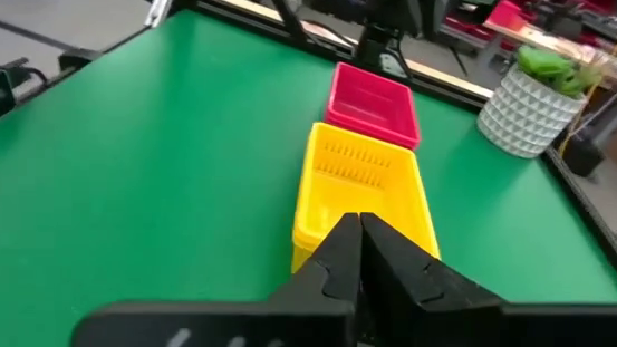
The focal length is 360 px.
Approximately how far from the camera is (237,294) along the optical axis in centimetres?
27.7

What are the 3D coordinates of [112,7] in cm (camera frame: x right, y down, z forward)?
(-126.9, -107.7, 235.6)

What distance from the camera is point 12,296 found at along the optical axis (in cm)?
23.4

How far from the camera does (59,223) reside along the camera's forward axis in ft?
0.91

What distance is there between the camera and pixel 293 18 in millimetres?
642

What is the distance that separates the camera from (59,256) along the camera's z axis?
260 mm

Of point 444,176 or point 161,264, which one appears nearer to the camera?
point 161,264

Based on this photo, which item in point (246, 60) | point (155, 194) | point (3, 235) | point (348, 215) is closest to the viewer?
point (348, 215)

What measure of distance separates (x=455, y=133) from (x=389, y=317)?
581mm

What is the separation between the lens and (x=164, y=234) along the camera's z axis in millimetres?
296

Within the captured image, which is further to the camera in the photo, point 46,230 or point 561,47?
point 561,47

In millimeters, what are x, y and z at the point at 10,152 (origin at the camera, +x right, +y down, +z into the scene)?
(-251, -18, 313)

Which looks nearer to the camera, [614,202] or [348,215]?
[348,215]

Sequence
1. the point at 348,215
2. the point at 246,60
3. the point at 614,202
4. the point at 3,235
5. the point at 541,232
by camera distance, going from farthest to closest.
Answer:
the point at 614,202, the point at 246,60, the point at 541,232, the point at 3,235, the point at 348,215

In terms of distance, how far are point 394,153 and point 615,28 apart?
11.004 ft

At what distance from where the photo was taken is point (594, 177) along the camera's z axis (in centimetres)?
254.6

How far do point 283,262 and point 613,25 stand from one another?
3536mm

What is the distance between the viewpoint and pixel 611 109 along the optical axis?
99.50 inches

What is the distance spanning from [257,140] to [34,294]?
24.9cm

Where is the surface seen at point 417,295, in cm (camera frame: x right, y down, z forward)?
(1.8, 2.0, 6.0)

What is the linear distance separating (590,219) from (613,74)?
83.10 inches

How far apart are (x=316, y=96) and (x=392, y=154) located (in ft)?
0.70

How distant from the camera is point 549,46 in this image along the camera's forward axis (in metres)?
2.03
